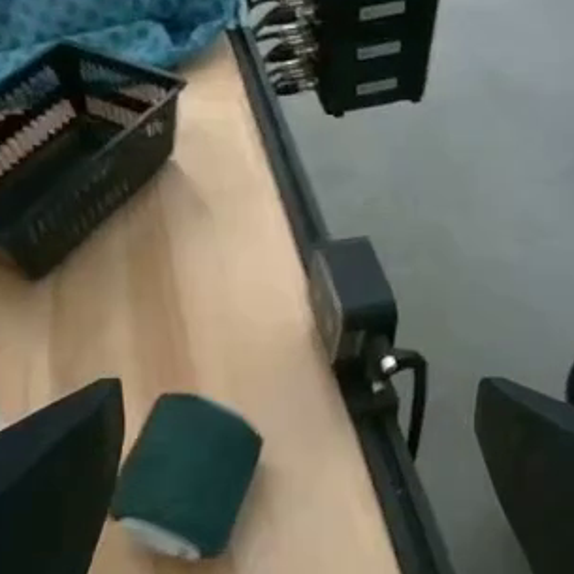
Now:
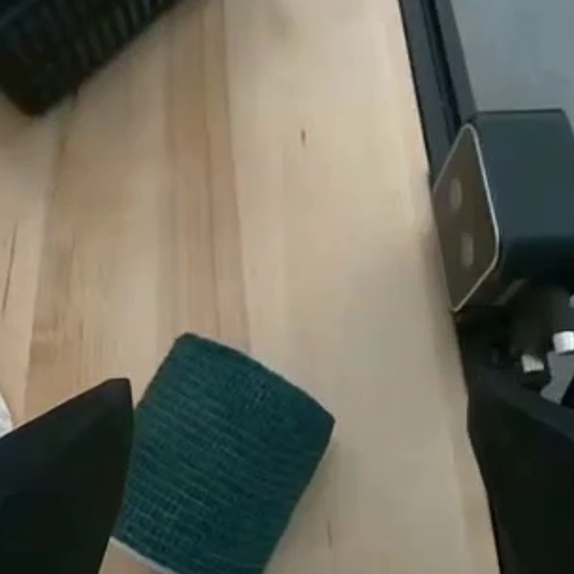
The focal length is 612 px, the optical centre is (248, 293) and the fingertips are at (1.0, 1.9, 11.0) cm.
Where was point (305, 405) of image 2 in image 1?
[244, 426]
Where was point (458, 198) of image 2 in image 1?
[318, 293]
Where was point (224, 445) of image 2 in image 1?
[194, 450]
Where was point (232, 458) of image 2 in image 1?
[200, 456]
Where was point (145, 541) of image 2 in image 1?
[148, 511]
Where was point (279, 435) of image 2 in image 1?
[228, 443]
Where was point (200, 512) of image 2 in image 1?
[183, 489]
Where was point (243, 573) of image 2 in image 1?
[215, 529]
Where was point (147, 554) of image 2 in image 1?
[150, 518]
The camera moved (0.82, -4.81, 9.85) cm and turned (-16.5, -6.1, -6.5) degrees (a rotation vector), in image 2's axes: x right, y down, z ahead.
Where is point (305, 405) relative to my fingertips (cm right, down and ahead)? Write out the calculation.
Same point in image 1: (244, 426)
Lens distortion: small
Without the rotation = (244, 426) rotated by (16.5, 6.1, 6.5) degrees = (304, 250)
Disparity in y = 250 - 405 = -155 px
Pixels from centre = 250 - 293 = -43 px
Depth = (focal length * move down - pixels from centre * move ahead) / disparity = (612 * (-4.81) - (-43) * 9.85) / (-155) = (-2943.72 - (-423.55)) / (-155) = -2520.17 / (-155) = 16.3 cm
Right of the camera = (x - centre x) * depth / focal length = (305 - 248) * 16.3 / 612 = 1.5 cm
Down from the camera = (y - centre y) * depth / focal length = (405 - 293) * 16.3 / 612 = 3.0 cm
From the fingertips = (right, down, depth) - fingertips = (1.5, 3.0, 16.3) - (1.0, 1.9, 11.0) = (0.5, 1.1, 5.3) cm
Would the fingertips close on that exact spot? no
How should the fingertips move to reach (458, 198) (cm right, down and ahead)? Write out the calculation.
Same point in image 1: (318, 293)
Lens distortion: small
Without the rotation = (318, 293) rotated by (16.5, 6.1, 6.5) degrees = (400, 123)
Disparity in y = 123 - 198 = -75 px
Pixels from centre = 123 - 293 = -170 px
Depth = (focal length * move down - pixels from centre * move ahead) / disparity = (612 * (-4.81) - (-170) * 9.85) / (-75) = (-2943.72 - (-1674.5)) / (-75) = -1269.22 / (-75) = 16.9 cm
Right of the camera = (x - centre x) * depth / focal length = (458 - 248) * 16.9 / 612 = 5.8 cm
Down from the camera = (y - centre y) * depth / focal length = (198 - 293) * 16.9 / 612 = -2.6 cm
From the fingertips = (right, down, depth) - fingertips = (5.8, -2.6, 16.9) - (1.0, 1.9, 11.0) = (4.8, -4.5, 5.9) cm
Would the fingertips close on that exact spot? no
